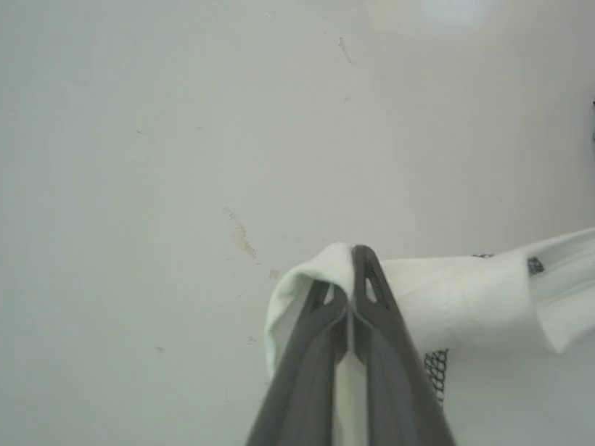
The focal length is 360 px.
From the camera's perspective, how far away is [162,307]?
0.506 metres

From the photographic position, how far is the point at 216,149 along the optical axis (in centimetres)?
55.5

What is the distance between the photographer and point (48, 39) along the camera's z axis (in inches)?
18.42

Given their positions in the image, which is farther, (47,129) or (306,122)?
(306,122)

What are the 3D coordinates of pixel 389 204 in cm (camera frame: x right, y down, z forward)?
(16.5, -3.5, 62.7)

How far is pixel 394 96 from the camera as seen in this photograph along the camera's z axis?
65.7cm

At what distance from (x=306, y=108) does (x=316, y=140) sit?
0.183 feet

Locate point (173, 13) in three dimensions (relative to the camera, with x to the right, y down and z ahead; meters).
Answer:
(-0.171, -0.295, 0.533)

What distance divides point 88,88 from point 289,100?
0.889ft

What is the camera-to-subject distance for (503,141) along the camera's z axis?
73.1 centimetres

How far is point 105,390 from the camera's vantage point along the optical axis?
1.572ft

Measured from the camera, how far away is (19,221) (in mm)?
475

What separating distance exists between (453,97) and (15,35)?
2.264 feet

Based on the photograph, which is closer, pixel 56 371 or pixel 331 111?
pixel 56 371

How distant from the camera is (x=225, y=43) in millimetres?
565

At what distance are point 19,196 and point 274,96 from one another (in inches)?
14.07
